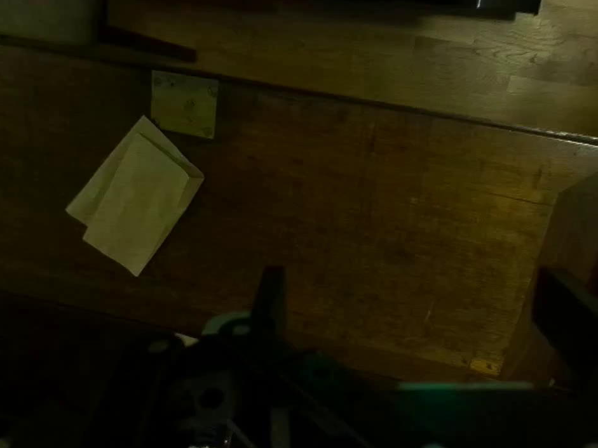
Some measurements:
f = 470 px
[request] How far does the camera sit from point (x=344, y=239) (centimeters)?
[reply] 55.7cm
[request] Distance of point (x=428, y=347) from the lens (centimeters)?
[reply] 57.6cm
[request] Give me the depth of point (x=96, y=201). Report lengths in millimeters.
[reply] 606mm
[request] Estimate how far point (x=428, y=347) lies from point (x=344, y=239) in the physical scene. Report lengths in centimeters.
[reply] 17.5cm
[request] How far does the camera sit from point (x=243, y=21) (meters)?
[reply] 1.263m
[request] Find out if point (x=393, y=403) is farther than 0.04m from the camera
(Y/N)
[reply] Y
